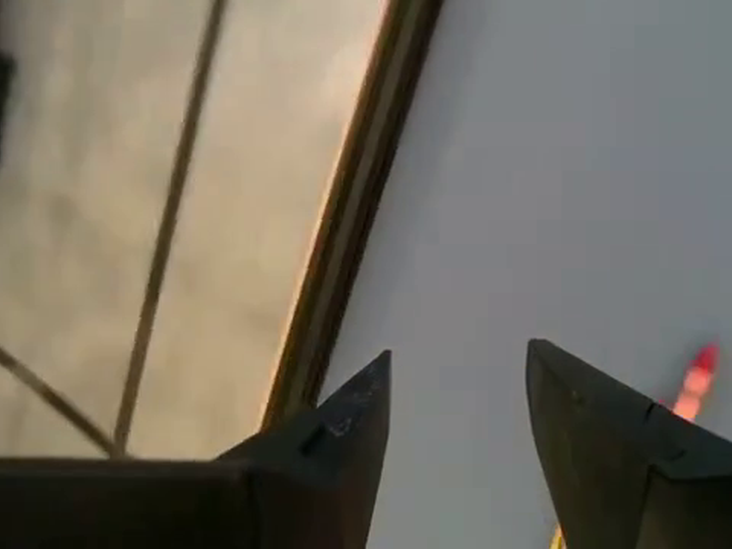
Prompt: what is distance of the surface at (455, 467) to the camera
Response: 24.3 cm from the camera.

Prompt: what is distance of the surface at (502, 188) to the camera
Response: 23.0 cm from the camera.

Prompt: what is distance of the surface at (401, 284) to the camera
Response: 26.1 cm from the camera.

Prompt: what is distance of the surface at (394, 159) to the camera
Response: 26.3 cm from the camera.

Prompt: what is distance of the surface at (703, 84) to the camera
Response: 18.3 cm from the camera.

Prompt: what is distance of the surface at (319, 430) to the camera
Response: 6.8 cm from the camera.

